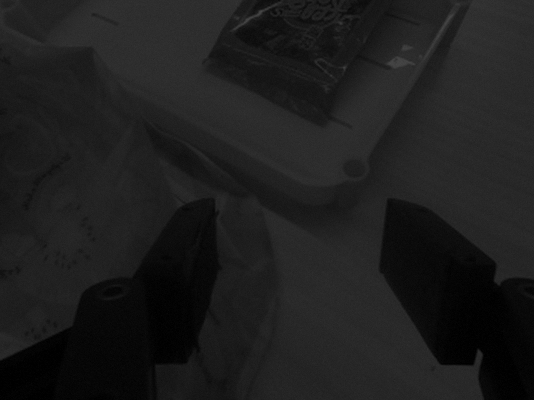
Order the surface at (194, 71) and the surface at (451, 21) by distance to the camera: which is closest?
Should be the surface at (451, 21).
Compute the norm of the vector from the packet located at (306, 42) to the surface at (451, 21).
Approximately 9.8 cm.
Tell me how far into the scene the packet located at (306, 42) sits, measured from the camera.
It's 26.7 cm away.
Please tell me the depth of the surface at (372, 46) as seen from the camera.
28.8 cm, roughly.
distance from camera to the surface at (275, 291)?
Roughly 21.3 cm.
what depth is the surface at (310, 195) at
22.2 cm or so.
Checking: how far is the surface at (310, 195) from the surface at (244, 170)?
Somewhere around 5.6 cm.
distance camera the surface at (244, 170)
25.4 cm or so.
